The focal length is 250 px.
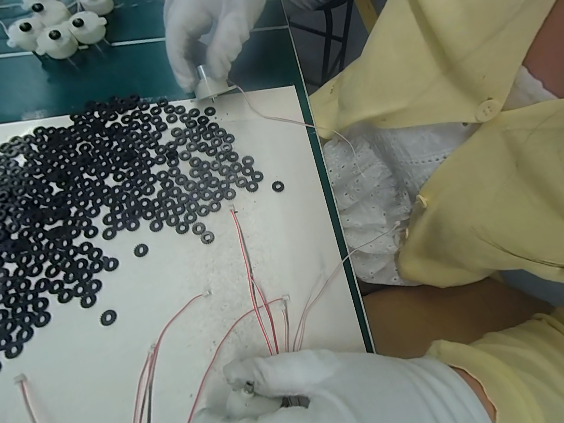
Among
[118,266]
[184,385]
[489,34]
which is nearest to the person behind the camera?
[489,34]

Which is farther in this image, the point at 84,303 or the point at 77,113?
the point at 77,113

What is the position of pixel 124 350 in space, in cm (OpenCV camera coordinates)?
(-11.0, 9.7, 17.2)

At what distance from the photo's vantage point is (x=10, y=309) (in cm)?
18.1

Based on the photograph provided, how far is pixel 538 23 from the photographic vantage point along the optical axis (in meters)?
0.130

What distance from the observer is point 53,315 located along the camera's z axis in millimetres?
181

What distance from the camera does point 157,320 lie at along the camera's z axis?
18.1cm

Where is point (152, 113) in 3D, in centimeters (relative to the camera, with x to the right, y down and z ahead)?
(-12.9, -9.8, 24.6)

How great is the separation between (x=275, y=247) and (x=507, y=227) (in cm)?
16.6

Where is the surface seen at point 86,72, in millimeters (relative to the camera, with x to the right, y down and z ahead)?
(-222, -157, 280)

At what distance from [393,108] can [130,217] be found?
9.34 inches

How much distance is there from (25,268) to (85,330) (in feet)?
0.239

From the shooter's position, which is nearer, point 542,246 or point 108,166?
point 542,246

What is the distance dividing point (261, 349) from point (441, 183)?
0.614ft

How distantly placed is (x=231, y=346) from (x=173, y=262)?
0.078 metres

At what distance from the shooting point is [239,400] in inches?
5.53

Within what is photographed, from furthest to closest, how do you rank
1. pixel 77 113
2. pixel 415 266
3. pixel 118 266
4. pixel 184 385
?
pixel 415 266 > pixel 77 113 > pixel 118 266 > pixel 184 385

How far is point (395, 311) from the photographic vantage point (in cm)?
31.3

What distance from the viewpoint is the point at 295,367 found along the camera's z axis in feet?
0.494

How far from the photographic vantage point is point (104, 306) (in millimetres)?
184

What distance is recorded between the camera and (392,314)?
1.018ft

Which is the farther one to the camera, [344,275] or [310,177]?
[310,177]

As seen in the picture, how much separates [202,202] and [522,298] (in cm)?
35.9
